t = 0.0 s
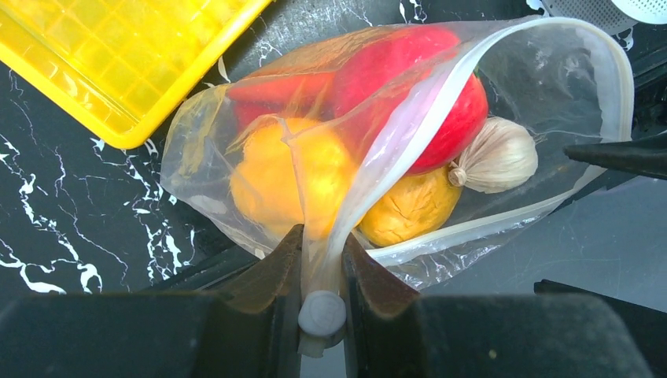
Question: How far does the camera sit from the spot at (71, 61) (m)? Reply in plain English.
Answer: From the lens, the spot at (71, 61) is about 0.301 m away.

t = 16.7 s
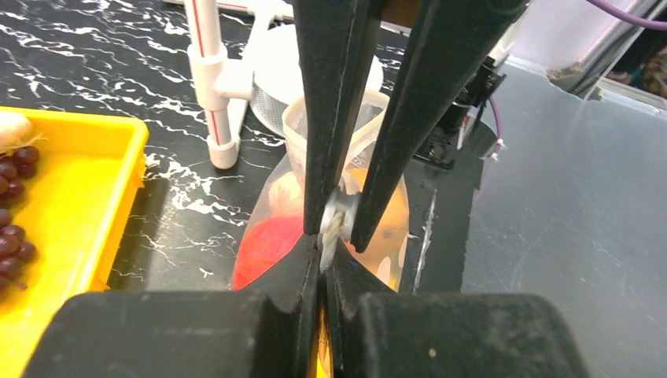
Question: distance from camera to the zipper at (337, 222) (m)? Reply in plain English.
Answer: Looking through the camera, the zipper at (337, 222) is about 0.100 m away.

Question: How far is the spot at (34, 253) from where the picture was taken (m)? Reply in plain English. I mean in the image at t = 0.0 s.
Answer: Judging by eye, the spot at (34, 253) is 0.334 m from the camera.

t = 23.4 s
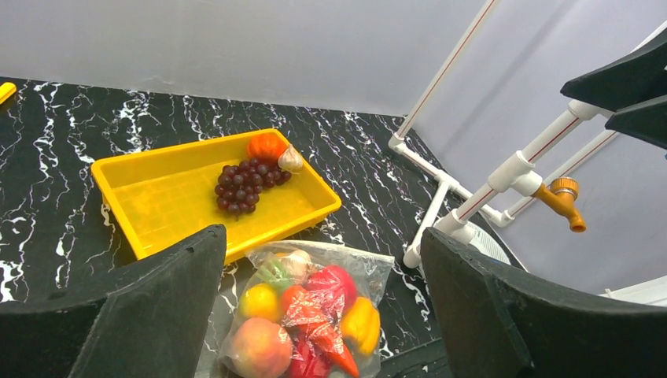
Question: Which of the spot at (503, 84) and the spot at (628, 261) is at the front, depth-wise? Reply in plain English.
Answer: From the camera's viewpoint, the closer of the spot at (503, 84) and the spot at (628, 261) is the spot at (628, 261).

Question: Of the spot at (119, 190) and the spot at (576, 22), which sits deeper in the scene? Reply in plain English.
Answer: Seen from the camera, of the spot at (119, 190) and the spot at (576, 22) the further one is the spot at (576, 22).

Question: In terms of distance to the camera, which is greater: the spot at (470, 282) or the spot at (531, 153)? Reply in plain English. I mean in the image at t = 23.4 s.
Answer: Of the spot at (470, 282) and the spot at (531, 153), the camera is farther from the spot at (531, 153).

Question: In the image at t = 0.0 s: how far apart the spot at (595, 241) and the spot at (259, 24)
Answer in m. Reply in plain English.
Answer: The straight-line distance between the spot at (595, 241) and the spot at (259, 24) is 0.521 m.

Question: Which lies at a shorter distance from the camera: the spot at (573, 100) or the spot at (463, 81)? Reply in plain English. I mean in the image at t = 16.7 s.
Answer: The nearer to the camera, of the spot at (573, 100) and the spot at (463, 81), is the spot at (463, 81).

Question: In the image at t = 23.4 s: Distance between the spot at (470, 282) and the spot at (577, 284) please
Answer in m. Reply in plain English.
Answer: A string stretched from the spot at (470, 282) to the spot at (577, 284) would measure 0.943 m.

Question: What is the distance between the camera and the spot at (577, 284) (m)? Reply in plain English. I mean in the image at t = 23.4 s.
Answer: Looking through the camera, the spot at (577, 284) is about 0.822 m away.

